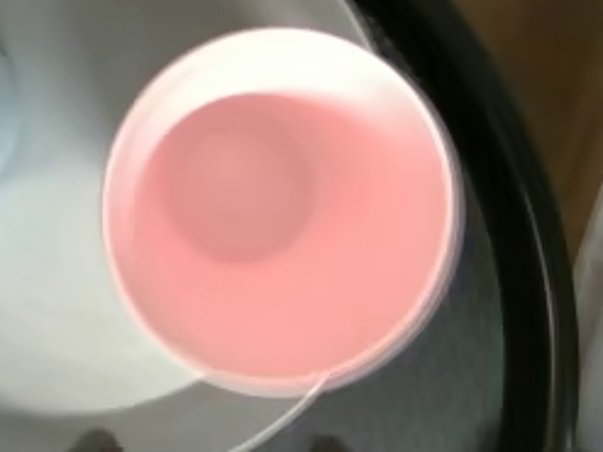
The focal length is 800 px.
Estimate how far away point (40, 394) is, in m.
0.258
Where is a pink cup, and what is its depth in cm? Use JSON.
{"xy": [279, 179], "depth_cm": 25.1}
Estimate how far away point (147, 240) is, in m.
0.188
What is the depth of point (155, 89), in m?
0.170
